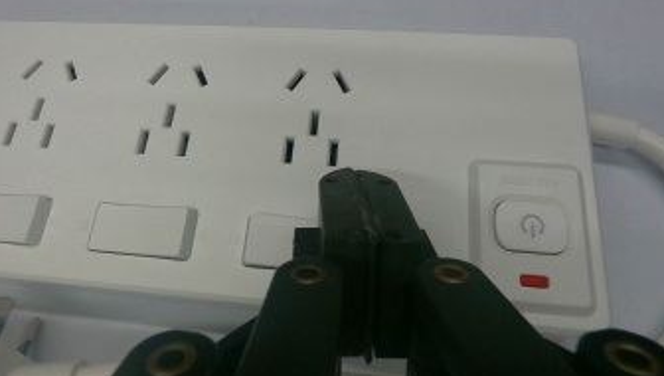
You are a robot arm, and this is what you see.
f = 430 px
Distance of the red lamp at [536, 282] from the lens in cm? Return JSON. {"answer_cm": 10.6}
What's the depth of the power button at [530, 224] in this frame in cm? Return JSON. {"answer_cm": 11.0}
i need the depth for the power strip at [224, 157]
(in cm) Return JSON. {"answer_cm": 12.2}
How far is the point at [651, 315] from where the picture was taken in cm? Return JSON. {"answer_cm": 12.7}
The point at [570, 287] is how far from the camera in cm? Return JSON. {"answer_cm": 10.5}
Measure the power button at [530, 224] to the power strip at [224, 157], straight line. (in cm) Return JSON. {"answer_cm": 8.4}
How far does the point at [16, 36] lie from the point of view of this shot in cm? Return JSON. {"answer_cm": 14.0}
